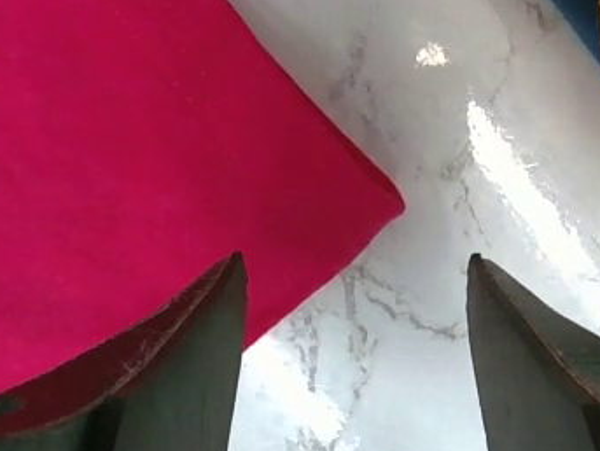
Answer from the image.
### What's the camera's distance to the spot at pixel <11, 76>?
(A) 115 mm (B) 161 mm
B

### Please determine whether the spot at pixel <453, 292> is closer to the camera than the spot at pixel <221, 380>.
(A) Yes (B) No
B

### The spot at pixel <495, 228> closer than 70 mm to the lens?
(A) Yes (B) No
B

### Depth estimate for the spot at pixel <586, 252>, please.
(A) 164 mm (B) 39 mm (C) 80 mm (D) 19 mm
A

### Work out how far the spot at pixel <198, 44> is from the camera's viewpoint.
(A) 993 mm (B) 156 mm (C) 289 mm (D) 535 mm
B

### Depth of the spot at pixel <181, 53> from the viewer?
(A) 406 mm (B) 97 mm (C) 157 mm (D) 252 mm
C

